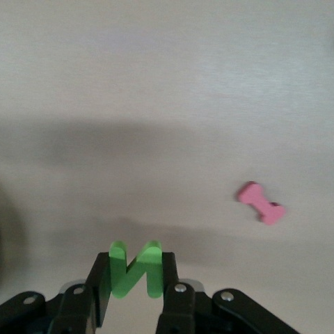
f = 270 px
Seen from the camera, of the small red letter near (x=262, y=202) and the green N-shaped letter near (x=134, y=268) the further one is the small red letter.
The distance between the lens and pixel (x=176, y=75) is 18.4 cm.
Straight-line distance, pixel (x=190, y=32) to the small red letter near (x=262, y=202): 12.6 cm.
Straight-line distance, the green N-shaped letter near (x=134, y=268) to pixel (x=264, y=314): 7.1 cm.
